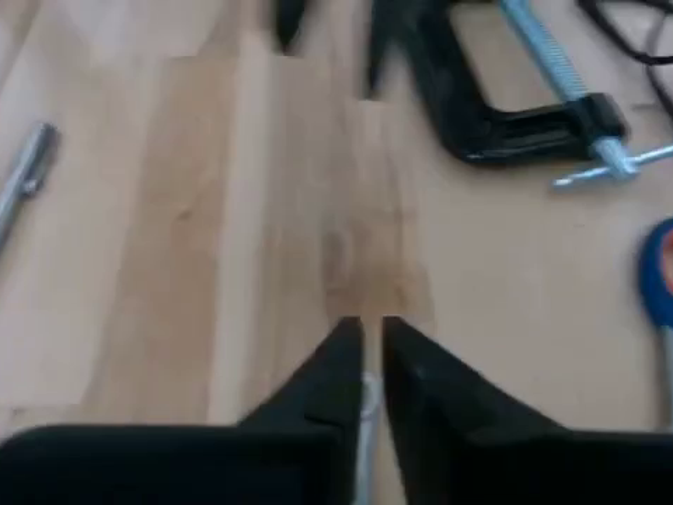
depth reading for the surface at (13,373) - 17.0 centimetres
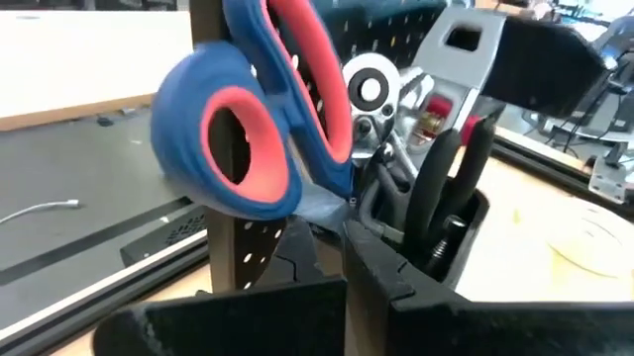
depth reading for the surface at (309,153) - 12.9 centimetres
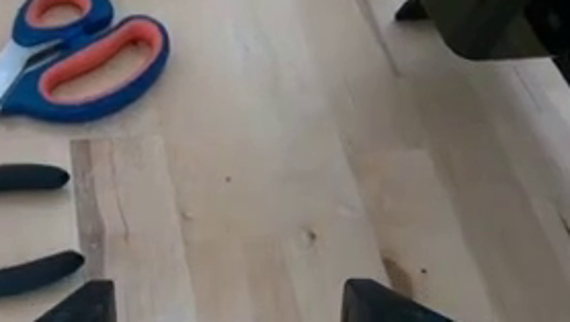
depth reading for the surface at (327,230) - 30.3 centimetres
